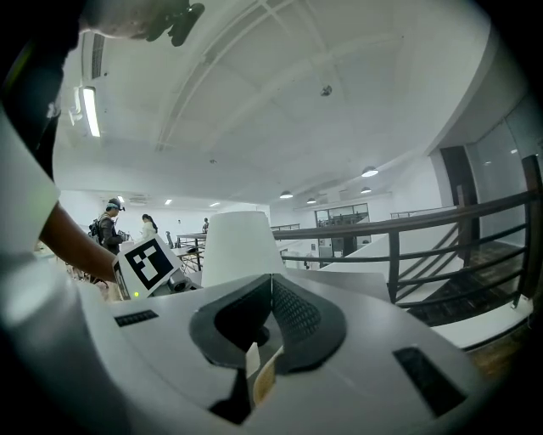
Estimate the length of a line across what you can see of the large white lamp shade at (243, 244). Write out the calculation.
Physical span ≈ 15.8 cm
Opposite edges: (205, 251), (273, 239)
Span in pixels = sqrt((273 - 205)^2 + (251 - 239)^2) = 69 px
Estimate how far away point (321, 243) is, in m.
7.624
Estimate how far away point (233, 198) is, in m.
5.550
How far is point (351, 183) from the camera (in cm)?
544.8
